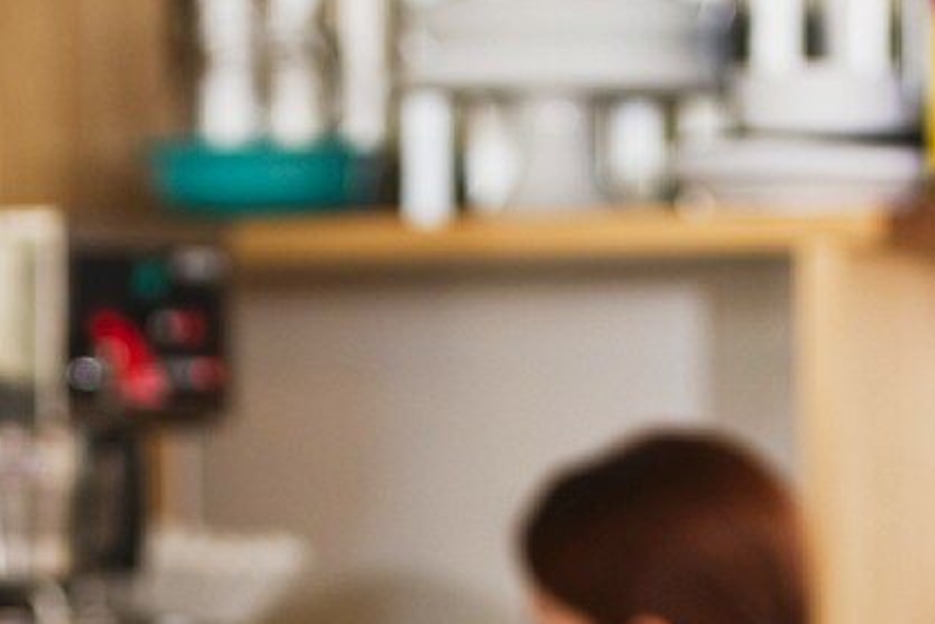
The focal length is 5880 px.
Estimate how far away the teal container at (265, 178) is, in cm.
421.9
